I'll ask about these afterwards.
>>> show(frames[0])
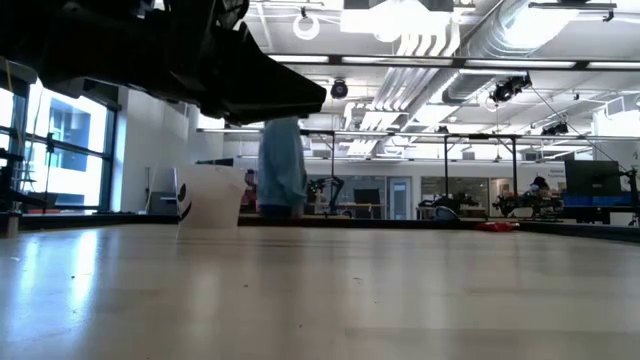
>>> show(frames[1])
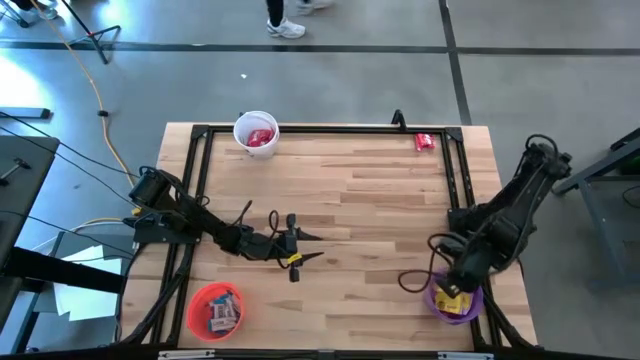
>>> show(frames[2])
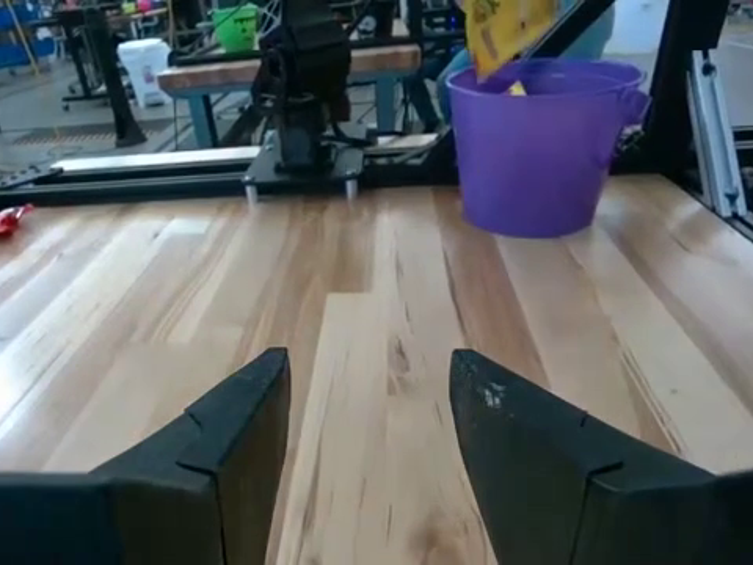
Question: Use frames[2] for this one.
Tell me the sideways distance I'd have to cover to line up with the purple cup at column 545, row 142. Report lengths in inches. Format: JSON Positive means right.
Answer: {"right_in": 5.6}

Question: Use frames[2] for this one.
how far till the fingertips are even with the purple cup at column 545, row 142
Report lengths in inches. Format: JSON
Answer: {"answer_in": 11.0}

